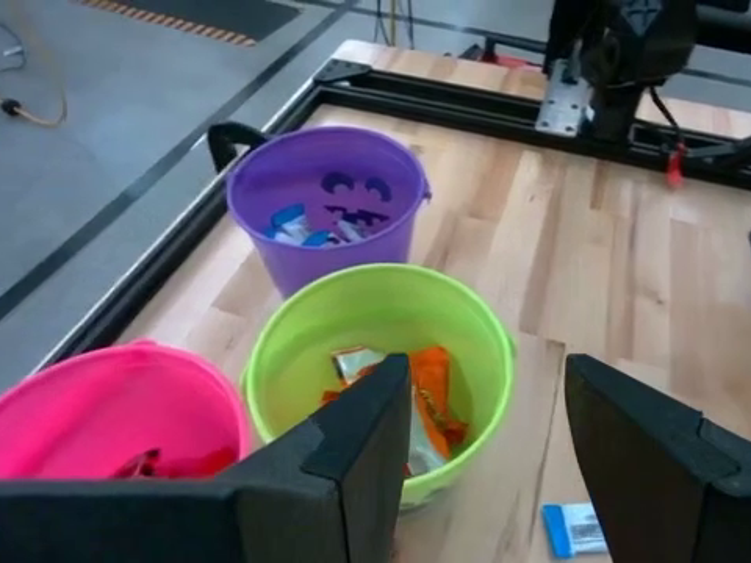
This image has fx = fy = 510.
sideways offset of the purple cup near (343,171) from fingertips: Left by 4.0 in
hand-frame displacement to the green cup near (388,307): Left by 1.9 in, down by 3.1 in, forward by 9.0 in
